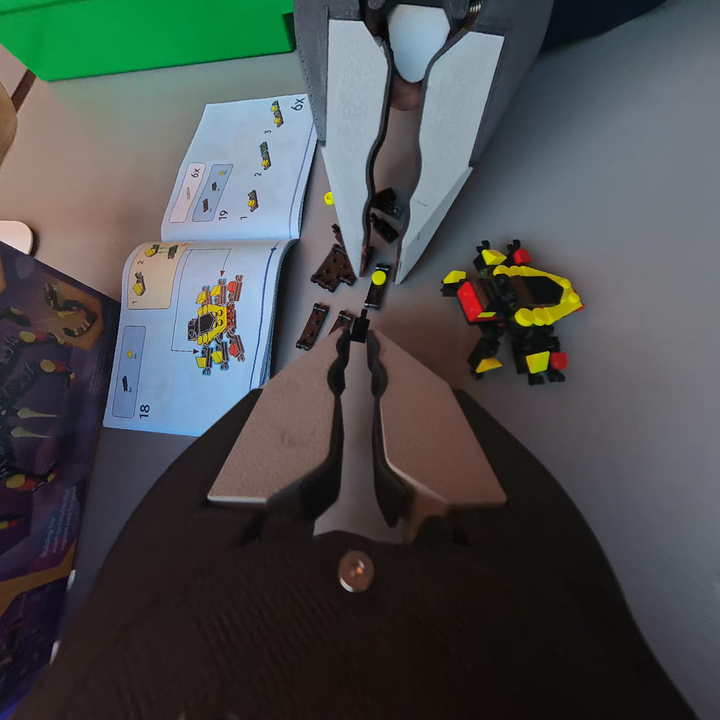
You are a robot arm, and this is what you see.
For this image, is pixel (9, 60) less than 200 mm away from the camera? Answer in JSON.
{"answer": false}
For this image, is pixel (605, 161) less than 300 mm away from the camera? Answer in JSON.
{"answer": true}
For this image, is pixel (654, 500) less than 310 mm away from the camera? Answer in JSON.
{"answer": true}
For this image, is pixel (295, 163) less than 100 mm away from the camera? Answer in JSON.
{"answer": false}
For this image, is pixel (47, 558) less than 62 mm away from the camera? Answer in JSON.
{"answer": false}
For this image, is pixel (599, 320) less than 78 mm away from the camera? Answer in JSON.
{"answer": false}
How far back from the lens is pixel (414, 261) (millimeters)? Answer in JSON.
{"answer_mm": 165}
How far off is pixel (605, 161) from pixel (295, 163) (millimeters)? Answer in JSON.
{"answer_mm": 195}
